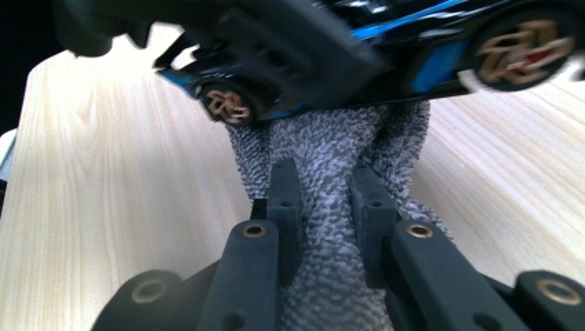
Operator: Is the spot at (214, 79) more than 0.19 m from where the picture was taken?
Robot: no
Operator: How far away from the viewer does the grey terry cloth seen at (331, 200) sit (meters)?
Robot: 0.089
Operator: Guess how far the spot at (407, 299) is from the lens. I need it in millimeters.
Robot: 61
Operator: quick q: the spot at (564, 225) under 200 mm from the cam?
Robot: yes
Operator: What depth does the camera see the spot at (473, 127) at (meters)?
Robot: 0.180
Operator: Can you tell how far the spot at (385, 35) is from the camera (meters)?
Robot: 0.077
